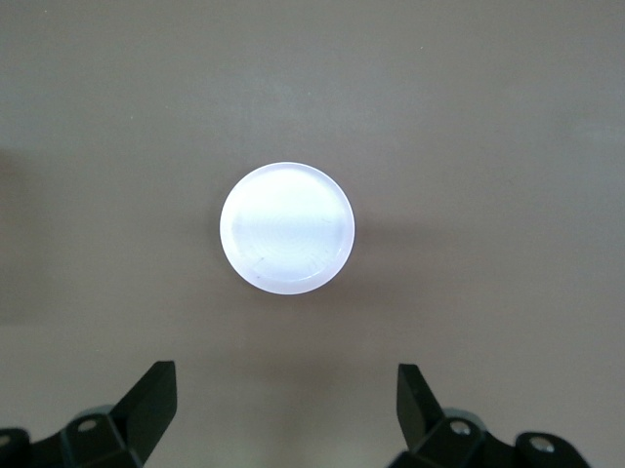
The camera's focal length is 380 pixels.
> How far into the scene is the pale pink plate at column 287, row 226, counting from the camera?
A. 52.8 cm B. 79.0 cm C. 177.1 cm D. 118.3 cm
A
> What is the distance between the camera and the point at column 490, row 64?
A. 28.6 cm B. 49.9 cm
B
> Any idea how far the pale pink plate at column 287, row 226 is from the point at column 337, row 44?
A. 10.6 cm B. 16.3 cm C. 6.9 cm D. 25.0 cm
D
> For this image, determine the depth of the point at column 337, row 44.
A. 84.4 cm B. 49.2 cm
B
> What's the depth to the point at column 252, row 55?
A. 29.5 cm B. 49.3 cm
B
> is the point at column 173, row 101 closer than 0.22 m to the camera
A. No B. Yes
A
